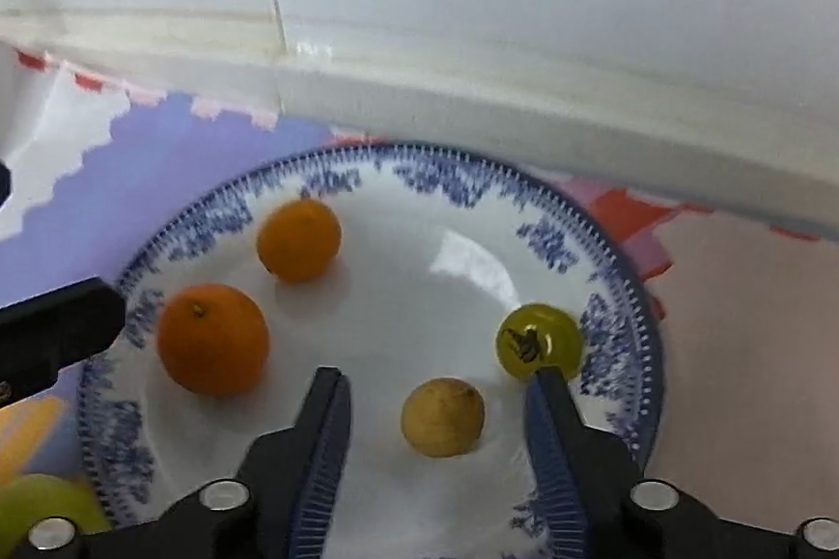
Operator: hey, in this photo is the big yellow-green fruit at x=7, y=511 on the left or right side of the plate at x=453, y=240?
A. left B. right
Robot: A
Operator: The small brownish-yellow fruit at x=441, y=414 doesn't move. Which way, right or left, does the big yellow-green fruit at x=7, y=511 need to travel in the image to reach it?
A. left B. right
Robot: B
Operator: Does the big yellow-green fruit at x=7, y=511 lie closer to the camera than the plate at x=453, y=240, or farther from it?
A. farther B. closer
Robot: B
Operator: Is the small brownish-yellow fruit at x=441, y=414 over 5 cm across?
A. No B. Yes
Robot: A
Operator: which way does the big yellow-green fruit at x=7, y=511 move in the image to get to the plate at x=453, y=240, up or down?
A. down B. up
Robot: B
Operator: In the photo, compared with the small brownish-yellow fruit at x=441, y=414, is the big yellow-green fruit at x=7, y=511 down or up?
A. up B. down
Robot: B
